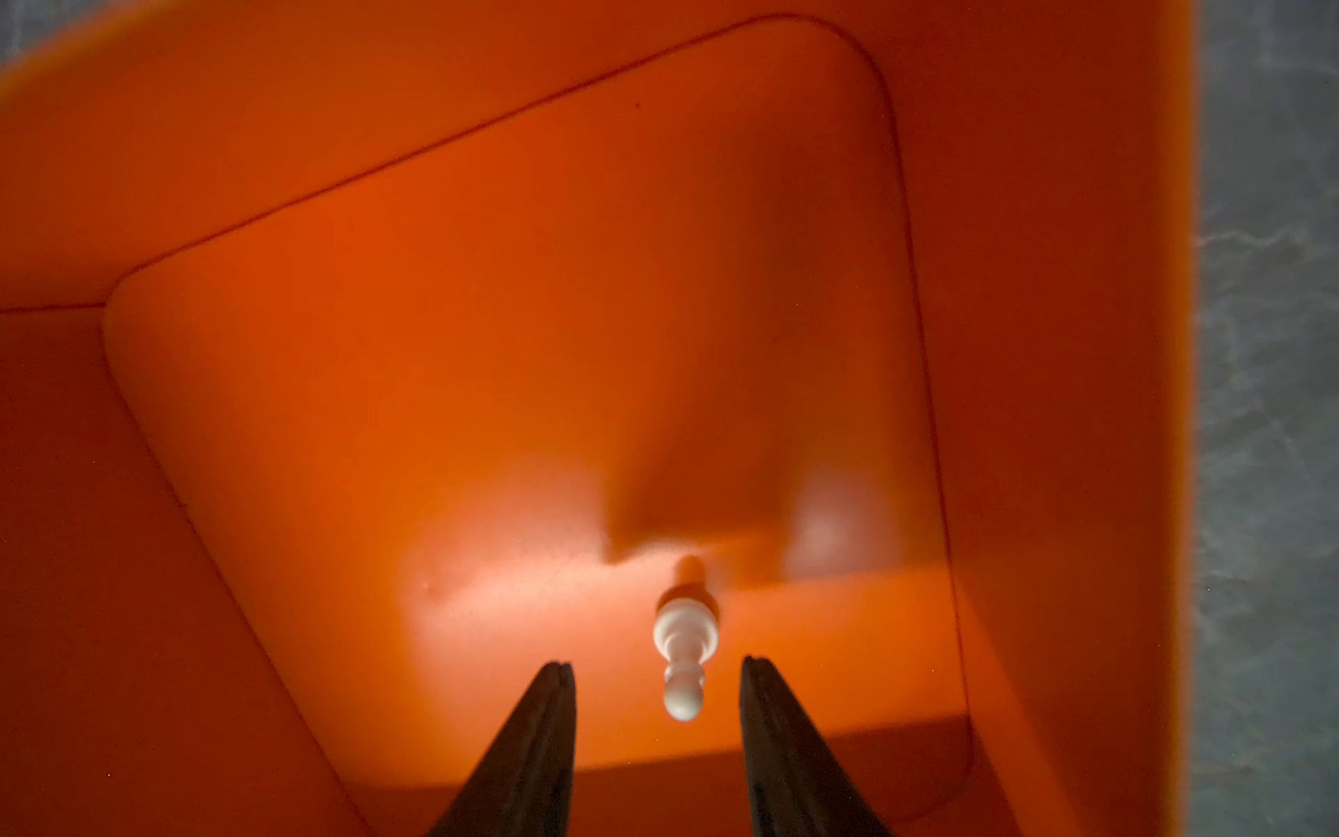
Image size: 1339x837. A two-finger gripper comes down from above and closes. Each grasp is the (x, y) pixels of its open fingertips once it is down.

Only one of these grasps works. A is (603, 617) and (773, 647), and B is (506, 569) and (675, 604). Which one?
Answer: A

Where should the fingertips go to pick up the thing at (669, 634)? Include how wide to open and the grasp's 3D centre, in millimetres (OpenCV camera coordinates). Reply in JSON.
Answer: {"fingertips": [[613, 626], [761, 639]], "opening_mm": 35, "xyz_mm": [8, 48, 112]}

